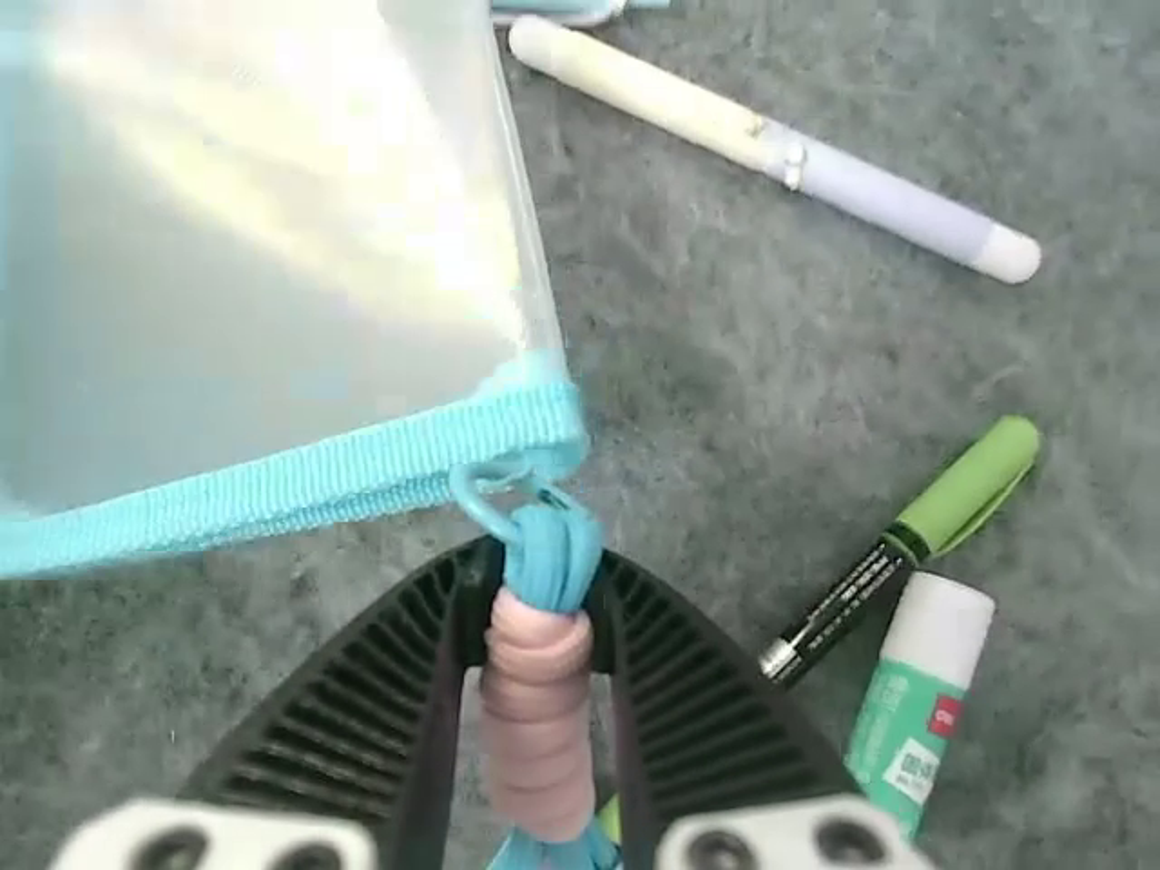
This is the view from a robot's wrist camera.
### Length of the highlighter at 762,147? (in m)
0.152

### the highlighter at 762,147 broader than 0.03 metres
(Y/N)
N

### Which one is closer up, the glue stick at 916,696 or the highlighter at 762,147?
glue stick

